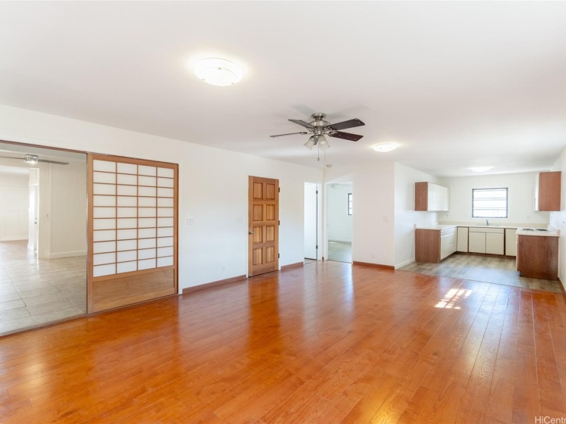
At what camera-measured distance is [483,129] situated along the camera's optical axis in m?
3.88

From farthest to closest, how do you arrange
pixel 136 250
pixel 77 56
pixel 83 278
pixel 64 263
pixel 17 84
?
pixel 64 263, pixel 83 278, pixel 136 250, pixel 17 84, pixel 77 56

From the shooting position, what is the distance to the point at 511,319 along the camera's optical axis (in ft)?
12.0

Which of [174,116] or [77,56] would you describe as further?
[174,116]

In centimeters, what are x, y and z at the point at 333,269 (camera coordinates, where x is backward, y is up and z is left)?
(-665, -130, -115)

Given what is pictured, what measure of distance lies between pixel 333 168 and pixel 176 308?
5100mm

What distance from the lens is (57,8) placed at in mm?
1597

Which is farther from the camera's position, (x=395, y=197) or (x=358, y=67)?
(x=395, y=197)

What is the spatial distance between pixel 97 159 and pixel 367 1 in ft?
12.3

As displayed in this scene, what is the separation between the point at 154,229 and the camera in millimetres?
4479

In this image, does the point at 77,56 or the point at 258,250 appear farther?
the point at 258,250

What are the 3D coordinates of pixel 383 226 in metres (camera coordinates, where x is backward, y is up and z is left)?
(-6.72, -0.34, -2.30)

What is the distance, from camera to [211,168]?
16.8 feet

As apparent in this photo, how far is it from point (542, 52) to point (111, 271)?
4.99m

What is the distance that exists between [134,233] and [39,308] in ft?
4.98

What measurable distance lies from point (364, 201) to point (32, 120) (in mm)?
6115

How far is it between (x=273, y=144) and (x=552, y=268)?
5766 millimetres

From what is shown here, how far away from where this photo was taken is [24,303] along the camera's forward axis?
4.07 meters

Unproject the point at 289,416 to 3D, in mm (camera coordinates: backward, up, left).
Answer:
(-1933, -1350, -44)

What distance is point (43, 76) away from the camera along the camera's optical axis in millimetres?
2416

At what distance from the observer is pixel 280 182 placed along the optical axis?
6.56m

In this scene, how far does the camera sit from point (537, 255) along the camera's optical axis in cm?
574

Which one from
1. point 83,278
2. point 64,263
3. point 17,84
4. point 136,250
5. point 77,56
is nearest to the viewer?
point 77,56
